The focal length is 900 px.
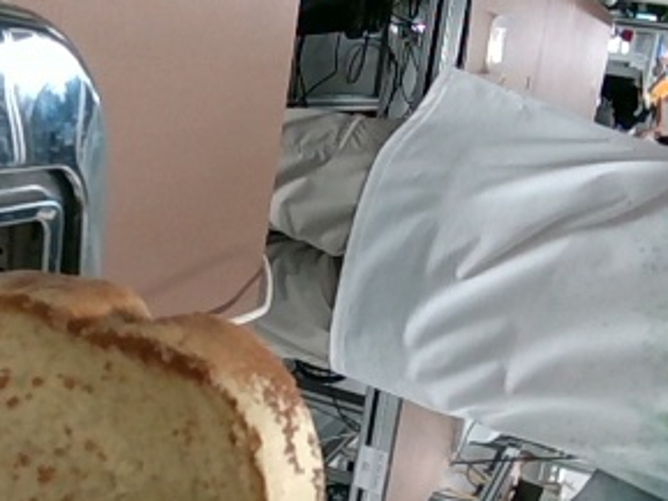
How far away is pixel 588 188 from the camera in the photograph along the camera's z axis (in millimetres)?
1149

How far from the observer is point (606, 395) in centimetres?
110.1

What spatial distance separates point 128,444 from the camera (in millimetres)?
150

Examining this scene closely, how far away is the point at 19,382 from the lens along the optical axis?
0.504 ft

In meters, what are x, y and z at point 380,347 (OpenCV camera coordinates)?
(0.063, 0.136, 1.245)

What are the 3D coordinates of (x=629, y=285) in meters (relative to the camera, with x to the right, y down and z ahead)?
(0.357, 0.043, 1.095)

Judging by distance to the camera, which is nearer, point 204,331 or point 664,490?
point 204,331

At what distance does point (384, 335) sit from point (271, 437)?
1.10 m

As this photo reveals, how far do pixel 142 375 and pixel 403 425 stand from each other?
140.7 centimetres

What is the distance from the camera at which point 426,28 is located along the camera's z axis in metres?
1.28

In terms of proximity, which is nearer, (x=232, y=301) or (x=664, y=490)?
(x=232, y=301)

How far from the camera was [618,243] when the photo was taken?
1.10m

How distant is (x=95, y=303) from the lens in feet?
0.52

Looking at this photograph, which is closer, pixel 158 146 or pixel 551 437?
pixel 158 146

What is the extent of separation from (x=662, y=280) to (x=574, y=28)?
4.181 feet

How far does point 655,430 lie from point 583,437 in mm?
91

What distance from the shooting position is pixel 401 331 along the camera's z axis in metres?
1.22
